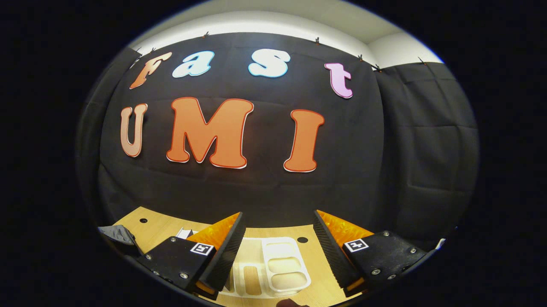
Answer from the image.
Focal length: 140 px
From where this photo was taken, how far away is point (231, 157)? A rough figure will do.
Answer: Around 54 cm.
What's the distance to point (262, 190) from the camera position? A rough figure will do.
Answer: Around 61 cm.
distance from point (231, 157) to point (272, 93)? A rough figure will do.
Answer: Around 36 cm.
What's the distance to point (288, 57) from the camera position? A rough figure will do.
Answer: Around 54 cm.
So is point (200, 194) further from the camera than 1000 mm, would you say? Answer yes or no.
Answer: No.
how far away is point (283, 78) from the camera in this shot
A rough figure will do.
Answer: Around 55 cm.
